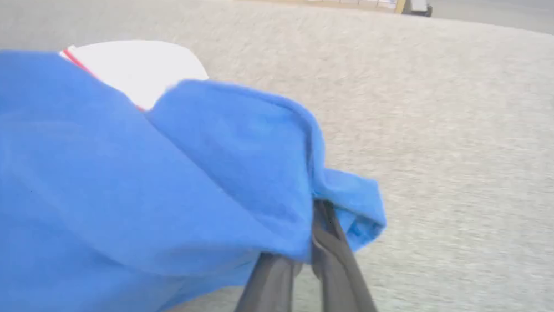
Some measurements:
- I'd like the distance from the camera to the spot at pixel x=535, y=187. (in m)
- 0.171 m.
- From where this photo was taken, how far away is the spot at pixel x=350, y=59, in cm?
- 24.2 cm.
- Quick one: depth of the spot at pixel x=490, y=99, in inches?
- 8.3 in.
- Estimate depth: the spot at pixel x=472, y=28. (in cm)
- 26.3 cm.
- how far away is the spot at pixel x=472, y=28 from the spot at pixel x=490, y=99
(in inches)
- 3.9 in.
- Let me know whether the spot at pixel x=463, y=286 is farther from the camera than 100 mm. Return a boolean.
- True
